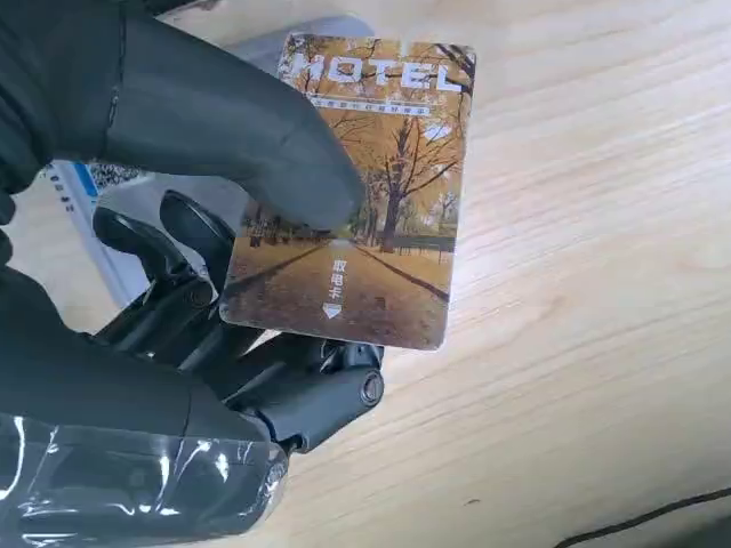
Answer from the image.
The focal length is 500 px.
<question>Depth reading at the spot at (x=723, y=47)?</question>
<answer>0.233 m</answer>
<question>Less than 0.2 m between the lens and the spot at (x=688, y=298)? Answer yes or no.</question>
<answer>no</answer>
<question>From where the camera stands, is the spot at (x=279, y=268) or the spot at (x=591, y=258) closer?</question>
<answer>the spot at (x=279, y=268)</answer>
